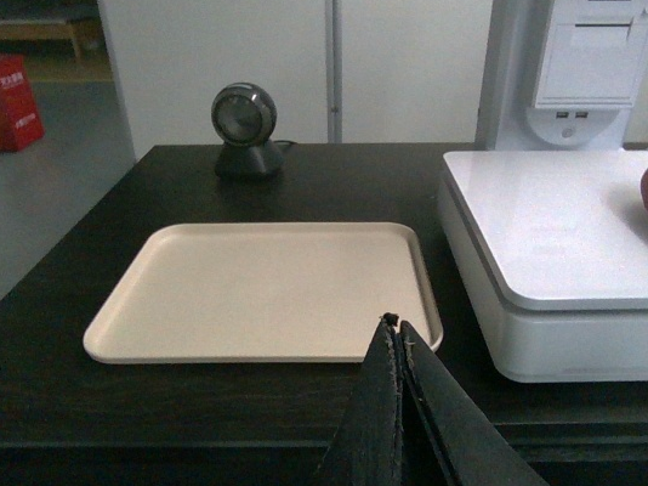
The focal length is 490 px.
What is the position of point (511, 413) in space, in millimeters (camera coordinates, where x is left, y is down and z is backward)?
(-133, 122, -342)

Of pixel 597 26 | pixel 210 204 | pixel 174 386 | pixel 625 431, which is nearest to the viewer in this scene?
pixel 625 431

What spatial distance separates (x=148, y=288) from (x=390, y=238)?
26.1 cm

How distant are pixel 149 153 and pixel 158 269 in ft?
1.195

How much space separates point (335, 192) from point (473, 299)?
313 mm

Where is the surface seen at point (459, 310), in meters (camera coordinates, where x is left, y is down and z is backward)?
(-0.123, 0.061, -0.439)

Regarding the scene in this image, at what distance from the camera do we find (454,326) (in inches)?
16.58

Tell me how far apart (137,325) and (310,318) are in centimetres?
15.3

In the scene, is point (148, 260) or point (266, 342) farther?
point (148, 260)

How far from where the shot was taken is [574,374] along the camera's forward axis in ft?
1.109

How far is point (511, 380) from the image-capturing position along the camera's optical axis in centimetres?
36.8

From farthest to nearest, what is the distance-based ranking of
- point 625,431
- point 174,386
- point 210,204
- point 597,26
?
point 210,204
point 597,26
point 174,386
point 625,431

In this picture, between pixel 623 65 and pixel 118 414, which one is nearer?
pixel 118 414

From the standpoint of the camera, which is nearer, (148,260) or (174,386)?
(174,386)

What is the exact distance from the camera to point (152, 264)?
53.2 centimetres

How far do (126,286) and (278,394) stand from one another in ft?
0.686

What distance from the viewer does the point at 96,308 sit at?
472 mm

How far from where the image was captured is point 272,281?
1.629 feet

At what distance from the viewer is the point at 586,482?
13.61 inches

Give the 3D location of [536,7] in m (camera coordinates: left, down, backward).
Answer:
(-0.237, -0.263, -0.526)

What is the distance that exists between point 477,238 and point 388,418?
1.133 feet

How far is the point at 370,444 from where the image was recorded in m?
0.068

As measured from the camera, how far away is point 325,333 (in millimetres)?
422
